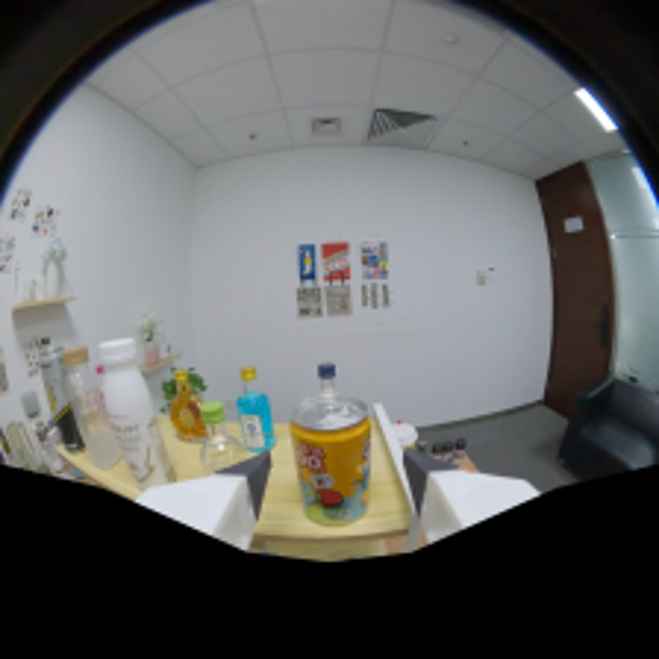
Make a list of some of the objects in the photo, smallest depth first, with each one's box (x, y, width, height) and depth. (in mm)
yellow beverage can: [291, 418, 80, 109]; 145 mm
white bottle: [100, 338, 77, 153]; 161 mm
clear bottle with green cap: [200, 400, 53, 77]; 164 mm
blue liquid bottle: [235, 368, 42, 85]; 262 mm
clear bottle with dark blue cap: [318, 362, 17, 35]; 265 mm
glass bottle with cork: [171, 371, 38, 73]; 274 mm
green potted plant: [159, 368, 47, 47]; 1347 mm

